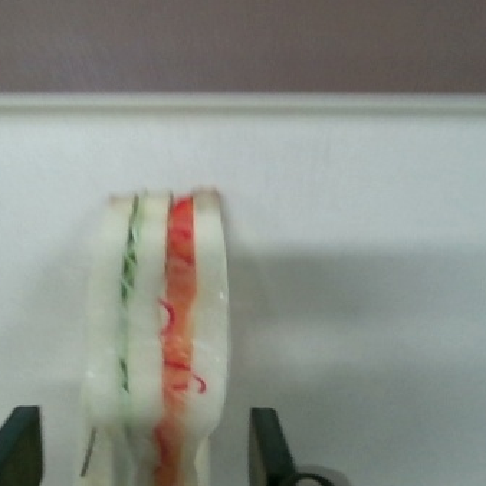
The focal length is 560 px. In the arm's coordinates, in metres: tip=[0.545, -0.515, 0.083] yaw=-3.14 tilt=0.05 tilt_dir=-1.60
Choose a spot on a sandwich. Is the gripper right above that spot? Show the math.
Sandwich: at (164, 331)
Going straight down, the gripper lands at: (153, 397)
Error right in the picture: about 0.004 m
Error up in the picture: about 0.022 m
Picture right, in the arm's axes = (cos(yaw), sin(yaw)) = (cos(-3.14), sin(-3.14)) = (-1.000, -0.002)
Picture up, in the arm's axes = (-sin(yaw), cos(yaw)) = (0.002, -1.000)
Move = error right * picture right + error up * picture up = 0.004 * (-1.000, -0.002) + 0.022 * (0.002, -1.000) = (-0.004, -0.022) m
Goal = tip + move = (0.545, -0.515) + (-0.004, -0.022) = (0.541, -0.537) m
Distance to move = sqrt((-0.004)^2 + (-0.022)^2) = 0.022 m
Lined up (within 0.02 m)? 0.022 >= 0.02, so no
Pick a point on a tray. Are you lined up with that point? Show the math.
Tray: at (416, 275)
Going straight down, the gripper lands at: (153, 397)
Error right in the picture: about 0.112 m
Error up in the picture: about 0.033 m
Picture right, in the arm's axes = (cos(yaw), sin(yaw)) = (cos(-3.14), sin(-3.14)) = (-1.000, -0.002)
Picture up, in the arm's axes = (-sin(yaw), cos(yaw)) = (0.002, -1.000)
Move = error right * picture right + error up * picture up = 0.112 * (-1.000, -0.002) + 0.033 * (0.002, -1.000) = (-0.112, -0.033) m
Goal = tip + move = (0.545, -0.515) + (-0.112, -0.033) = (0.433, -0.548) m
Distance to move = sqrt((-0.112)^2 + (-0.033)^2) = 0.117 m
Lined up (within 0.02 m)? 0.117 >= 0.02, so no
